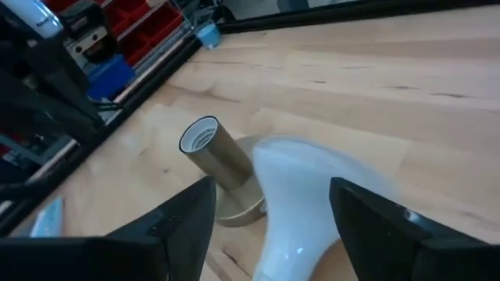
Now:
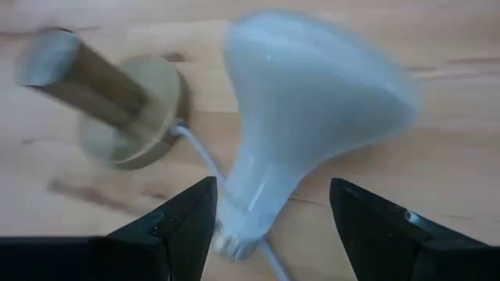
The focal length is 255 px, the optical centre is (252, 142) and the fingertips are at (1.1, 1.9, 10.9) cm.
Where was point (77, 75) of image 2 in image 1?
[211, 147]
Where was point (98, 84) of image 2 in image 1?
[222, 157]
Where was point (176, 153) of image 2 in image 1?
[255, 227]
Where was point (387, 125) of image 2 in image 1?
out of view
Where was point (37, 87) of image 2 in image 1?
[185, 152]
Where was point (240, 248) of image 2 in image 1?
out of view
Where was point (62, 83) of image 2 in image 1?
[201, 151]
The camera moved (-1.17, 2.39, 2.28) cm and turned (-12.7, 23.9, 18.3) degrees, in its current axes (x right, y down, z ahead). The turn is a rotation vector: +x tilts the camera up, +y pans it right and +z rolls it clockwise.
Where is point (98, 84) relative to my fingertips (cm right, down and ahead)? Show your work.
Same point in image 1: (222, 157)
Lens distortion: small
Corrected for the turn = (222, 157) rotated by (12.7, -23.9, -18.3) degrees = (100, 127)
Parallax in y = 127 - 84 = 43 px
Pixels from centre = 127 - 142 = -15 px
Depth = (focal length * move down - pixels from centre * move ahead) / parallax = (255 * 2.39 - (-15) * 2.28) / 43 = (609.45 - (-34.2)) / 43 = 643.65 / 43 = 15.0 cm
Right of the camera = (x - centre x) * depth / focal length = (98 - 252) * 15.0 / 255 = -9.1 cm
Down from the camera = (y - centre y) * depth / focal length = (84 - 142) * 15.0 / 255 = -3.4 cm
From the fingertips = (right, down, depth) - fingertips = (-9.1, -3.4, 15.0) - (1.1, 1.9, 10.9) = (-10.2, -5.3, 4.1) cm
Would the fingertips close on that exact spot? no
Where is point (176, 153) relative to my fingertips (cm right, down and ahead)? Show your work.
Same point in image 1: (255, 227)
Lens distortion: small
Corrected for the turn = (255, 227) rotated by (12.7, -23.9, -18.3) degrees = (166, 183)
Parallax in y = 183 - 153 = 30 px
Pixels from centre = 183 - 142 = 41 px
Depth = (focal length * move down - pixels from centre * move ahead) / parallax = (255 * 2.39 - 41 * 2.28) / 30 = (609.45 - 93.48) / 30 = 515.97 / 30 = 17.2 cm
Right of the camera = (x - centre x) * depth / focal length = (176 - 252) * 17.2 / 255 = -5.1 cm
Down from the camera = (y - centre y) * depth / focal length = (153 - 142) * 17.2 / 255 = 0.7 cm
From the fingertips = (right, down, depth) - fingertips = (-5.1, 0.7, 17.2) - (1.1, 1.9, 10.9) = (-6.2, -1.2, 6.3) cm
Would the fingertips close on that exact spot? no
